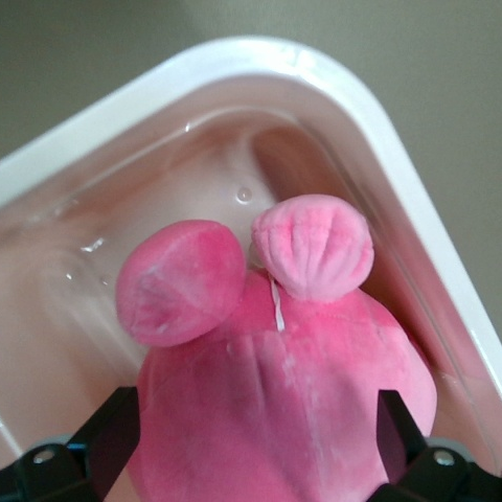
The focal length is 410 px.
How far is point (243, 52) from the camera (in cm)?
14.1
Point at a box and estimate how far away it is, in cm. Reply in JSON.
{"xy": [243, 124], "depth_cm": 20.8}
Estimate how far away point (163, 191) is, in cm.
27.3
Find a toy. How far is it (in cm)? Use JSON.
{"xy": [269, 363], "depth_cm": 17.7}
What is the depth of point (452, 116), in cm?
30.2
